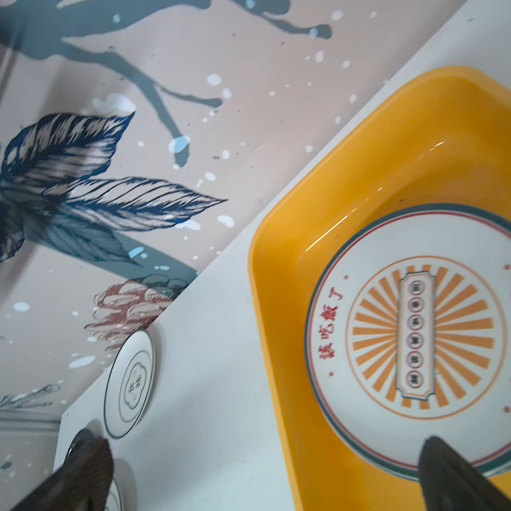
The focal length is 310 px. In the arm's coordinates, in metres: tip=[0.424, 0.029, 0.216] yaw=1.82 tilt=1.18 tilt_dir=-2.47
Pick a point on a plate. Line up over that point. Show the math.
Plate: at (488, 331)
Spot straight below the gripper: (464, 462)
Error right in the picture: about 0.045 m
Error up in the picture: about 0.065 m
Picture right, in the arm's axes = (cos(yaw), sin(yaw)) = (cos(1.82), sin(1.82)) = (-0.247, 0.969)
Picture up, in the arm's axes = (-sin(yaw), cos(yaw)) = (-0.969, -0.247)
Move = error right * picture right + error up * picture up = 0.045 * (-0.247, 0.969) + 0.065 * (-0.969, -0.247) = (-0.074, 0.028) m
Goal = tip + move = (0.424, 0.029) + (-0.074, 0.028) = (0.350, 0.057) m
Distance to move = sqrt((-0.074)^2 + 0.028^2) = 0.079 m
Lined up already (within 0.02 m)? 0.079 >= 0.02, so no
